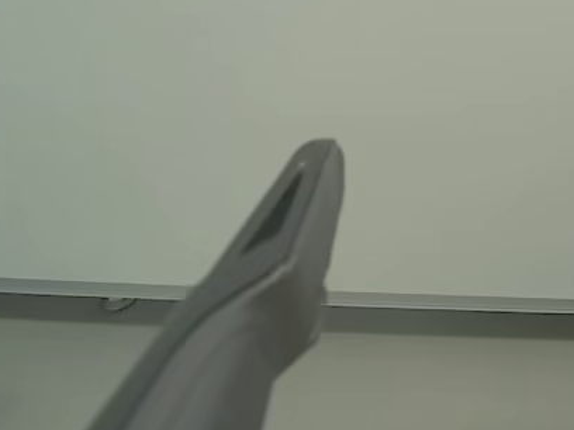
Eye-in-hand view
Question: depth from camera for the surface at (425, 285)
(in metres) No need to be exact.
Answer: Estimated at 0.73 metres.

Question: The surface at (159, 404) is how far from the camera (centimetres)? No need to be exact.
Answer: Maybe 7 centimetres.

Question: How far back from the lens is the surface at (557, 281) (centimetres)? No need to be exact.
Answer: 69 centimetres from the camera.

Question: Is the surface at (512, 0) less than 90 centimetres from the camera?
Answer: yep

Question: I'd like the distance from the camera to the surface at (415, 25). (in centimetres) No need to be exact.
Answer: Close to 56 centimetres.

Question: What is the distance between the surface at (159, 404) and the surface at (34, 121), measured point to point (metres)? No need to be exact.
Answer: It's about 0.68 metres.

